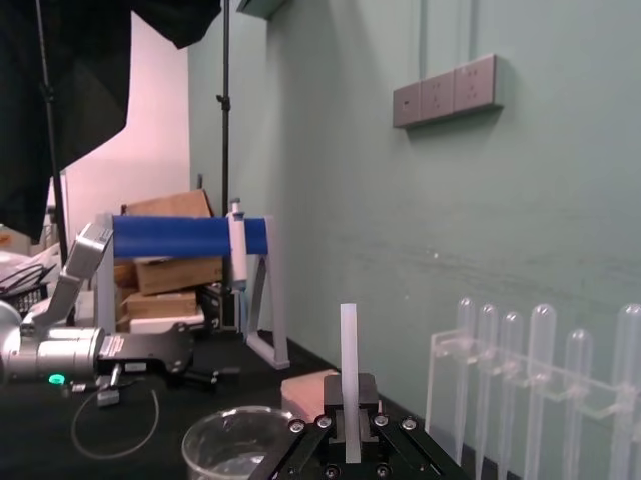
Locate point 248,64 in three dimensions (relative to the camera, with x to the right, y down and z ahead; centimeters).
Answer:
(-33.1, -79.7, 171.6)

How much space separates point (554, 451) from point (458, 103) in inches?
25.16

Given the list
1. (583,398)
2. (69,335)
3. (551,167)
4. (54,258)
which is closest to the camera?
(583,398)

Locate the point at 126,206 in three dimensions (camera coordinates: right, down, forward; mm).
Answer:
(-909, -184, 1802)

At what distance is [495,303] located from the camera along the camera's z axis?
74.9 cm

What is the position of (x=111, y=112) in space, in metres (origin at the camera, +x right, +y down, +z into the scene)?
(-0.659, -0.416, 1.212)

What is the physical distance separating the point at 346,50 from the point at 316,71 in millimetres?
159

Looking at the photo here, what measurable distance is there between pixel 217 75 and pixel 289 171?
1.017 m

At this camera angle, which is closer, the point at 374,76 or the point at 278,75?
the point at 374,76

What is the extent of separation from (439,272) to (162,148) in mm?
2186

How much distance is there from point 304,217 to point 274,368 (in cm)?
71.4

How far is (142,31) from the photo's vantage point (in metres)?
2.371

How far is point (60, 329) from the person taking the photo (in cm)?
41.5

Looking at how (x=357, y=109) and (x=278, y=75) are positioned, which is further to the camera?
(x=278, y=75)

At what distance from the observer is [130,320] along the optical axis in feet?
5.515

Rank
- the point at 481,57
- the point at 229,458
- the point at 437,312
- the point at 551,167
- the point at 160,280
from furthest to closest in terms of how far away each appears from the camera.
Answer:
the point at 160,280
the point at 437,312
the point at 481,57
the point at 551,167
the point at 229,458

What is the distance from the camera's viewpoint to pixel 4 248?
5.359ft

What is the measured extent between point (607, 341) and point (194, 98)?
2484 mm

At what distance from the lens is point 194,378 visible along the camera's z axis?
0.419 meters

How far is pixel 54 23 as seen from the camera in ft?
3.624

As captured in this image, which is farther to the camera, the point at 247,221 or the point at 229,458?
the point at 247,221

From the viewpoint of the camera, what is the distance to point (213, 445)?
0.315 metres

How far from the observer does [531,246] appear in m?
0.683
